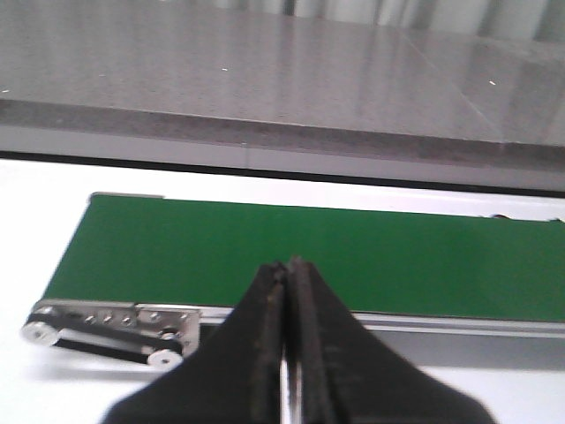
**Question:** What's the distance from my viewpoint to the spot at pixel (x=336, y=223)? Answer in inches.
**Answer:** About 18.8 inches.

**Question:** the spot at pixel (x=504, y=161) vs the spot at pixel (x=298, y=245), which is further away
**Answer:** The spot at pixel (x=504, y=161).

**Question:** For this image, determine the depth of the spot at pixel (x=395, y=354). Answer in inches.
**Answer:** About 2.9 inches.

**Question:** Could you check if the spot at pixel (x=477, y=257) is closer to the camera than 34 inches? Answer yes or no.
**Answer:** Yes.

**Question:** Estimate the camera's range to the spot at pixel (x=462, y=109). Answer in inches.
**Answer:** About 28.5 inches.

